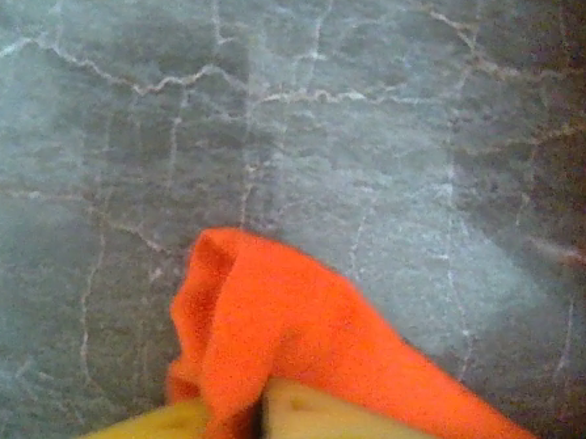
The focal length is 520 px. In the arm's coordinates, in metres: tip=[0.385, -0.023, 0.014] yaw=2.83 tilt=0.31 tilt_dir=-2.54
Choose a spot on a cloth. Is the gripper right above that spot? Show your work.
Cloth: pixel (261, 312)
Going straight down, the gripper lands at: (237, 405)
Gap right in the picture ≈ 0.004 m
Gap up in the picture ≈ 0.021 m
Picture right, in the arm's axes = (cos(yaw), sin(yaw)) = (cos(2.83), sin(2.83)) = (-0.952, 0.307)
Picture up, in the arm's axes = (-sin(yaw), cos(yaw)) = (-0.307, -0.952)
Move = gap right × picture right + gap up × picture up = 0.004 × (-0.952, 0.307) + 0.021 × (-0.307, -0.952) = (-0.010, -0.019) m
New position = tip + move = (0.385, -0.023) + (-0.010, -0.019) = (0.375, -0.042) m
Length of the move = √((-0.010)² + (-0.019)²) = 0.021 m
Lined up (within 0.02 m)? 0.021 ≥ 0.02, so no
